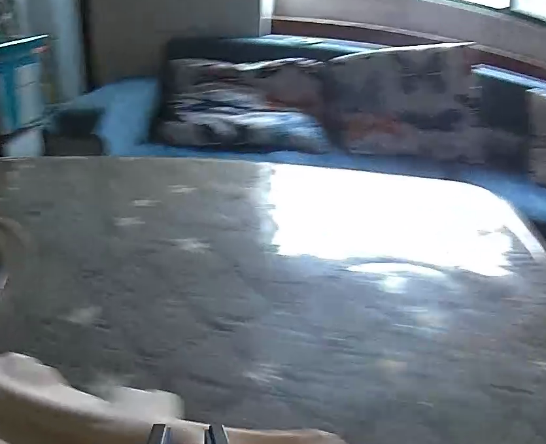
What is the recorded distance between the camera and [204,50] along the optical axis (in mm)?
1981

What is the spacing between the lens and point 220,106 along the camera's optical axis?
1.812 metres

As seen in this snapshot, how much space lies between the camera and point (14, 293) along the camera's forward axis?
0.320 meters

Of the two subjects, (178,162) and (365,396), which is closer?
(365,396)

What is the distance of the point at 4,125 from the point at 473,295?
3.353 m

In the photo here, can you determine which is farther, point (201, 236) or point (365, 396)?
point (201, 236)

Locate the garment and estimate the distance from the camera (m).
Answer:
(70,409), 0.193 m

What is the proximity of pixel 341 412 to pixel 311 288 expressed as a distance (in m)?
0.118

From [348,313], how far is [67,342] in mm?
187

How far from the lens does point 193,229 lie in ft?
1.383

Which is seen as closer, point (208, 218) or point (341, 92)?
point (208, 218)

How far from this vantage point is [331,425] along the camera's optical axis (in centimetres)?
23.3

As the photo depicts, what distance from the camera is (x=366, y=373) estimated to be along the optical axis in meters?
0.272

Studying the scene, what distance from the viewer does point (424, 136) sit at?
73.08 inches

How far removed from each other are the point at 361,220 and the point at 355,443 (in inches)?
10.47

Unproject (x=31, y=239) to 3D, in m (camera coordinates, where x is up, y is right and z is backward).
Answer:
(-0.010, -0.213, -0.395)

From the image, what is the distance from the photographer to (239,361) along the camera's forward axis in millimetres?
272

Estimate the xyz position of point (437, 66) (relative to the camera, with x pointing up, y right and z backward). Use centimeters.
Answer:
(64.7, 67.7, -182.6)
